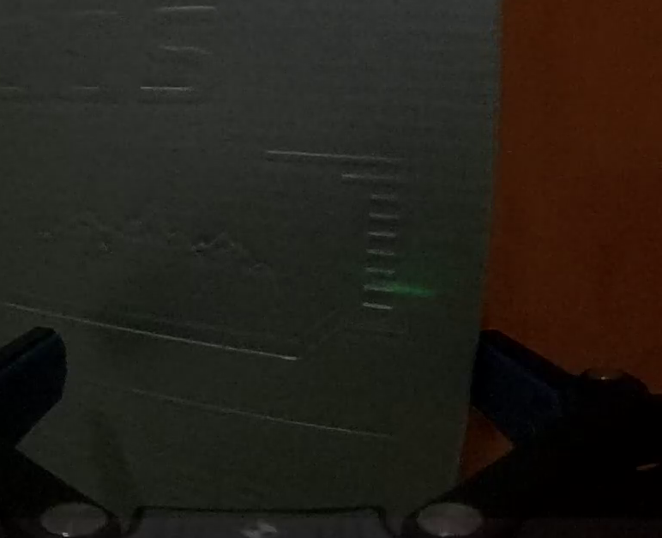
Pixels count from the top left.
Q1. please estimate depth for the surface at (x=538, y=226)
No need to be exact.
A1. About 329 mm

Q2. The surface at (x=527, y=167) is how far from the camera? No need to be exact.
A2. About 336 mm

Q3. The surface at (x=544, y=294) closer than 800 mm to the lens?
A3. Yep

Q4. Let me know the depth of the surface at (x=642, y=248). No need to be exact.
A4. About 319 mm

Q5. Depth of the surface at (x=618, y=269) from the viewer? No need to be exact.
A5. About 318 mm

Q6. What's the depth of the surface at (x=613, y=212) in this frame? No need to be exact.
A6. About 325 mm

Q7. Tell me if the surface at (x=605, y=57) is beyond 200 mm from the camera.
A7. Yep

